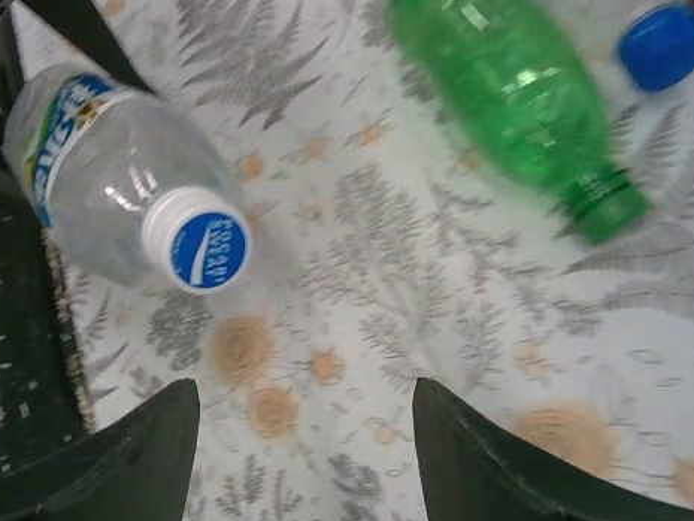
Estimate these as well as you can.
Which direction, right or left, gets the green bottle over to the cap at <196, 236>?
left
Say whether the cap at <196, 236> appears up or down from the green bottle in the image.
down
With an aperture of 1.7 centimetres, is the gripper too narrow for the cap at <196, 236>? Write 1 for yes and 0 for no.
1
